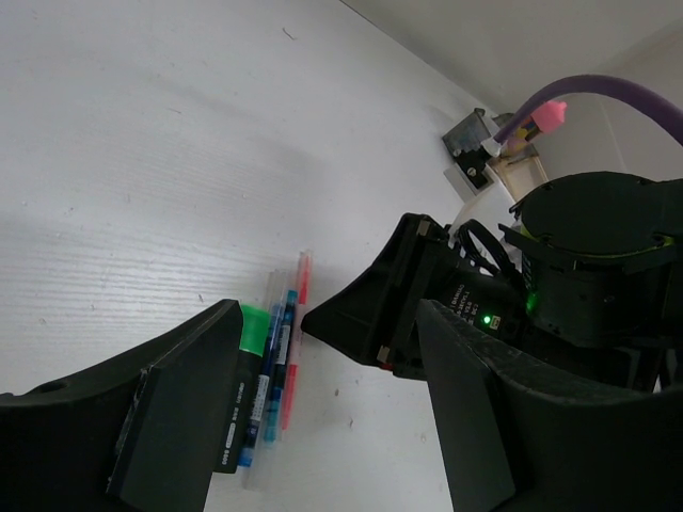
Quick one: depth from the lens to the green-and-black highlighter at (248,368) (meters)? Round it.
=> about 0.26 m
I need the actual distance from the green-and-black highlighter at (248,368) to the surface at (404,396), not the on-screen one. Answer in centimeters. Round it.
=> about 17 cm
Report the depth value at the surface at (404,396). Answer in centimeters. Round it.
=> about 37 cm
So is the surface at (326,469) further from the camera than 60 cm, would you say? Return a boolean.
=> false
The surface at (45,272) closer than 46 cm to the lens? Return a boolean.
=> true
